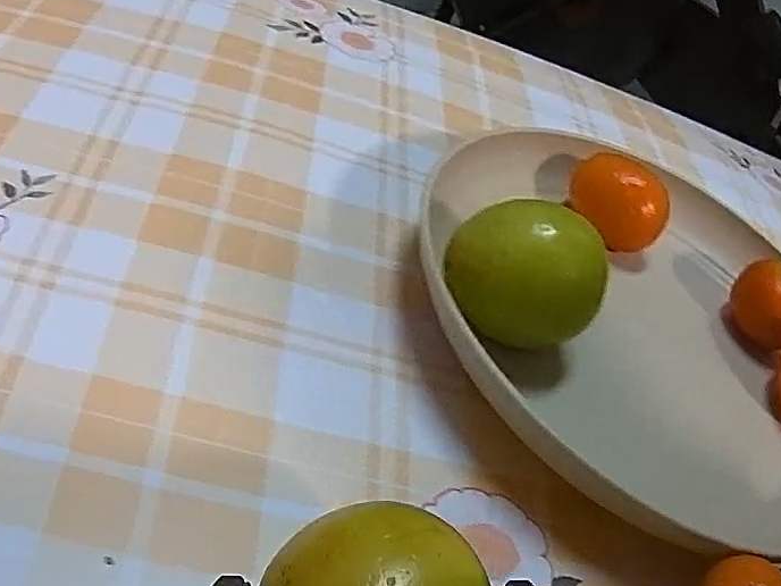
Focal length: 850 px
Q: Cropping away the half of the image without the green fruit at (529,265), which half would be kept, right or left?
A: Right
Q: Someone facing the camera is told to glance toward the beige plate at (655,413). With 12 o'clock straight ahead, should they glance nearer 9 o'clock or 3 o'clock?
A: 9 o'clock
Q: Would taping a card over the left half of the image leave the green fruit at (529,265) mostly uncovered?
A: Yes
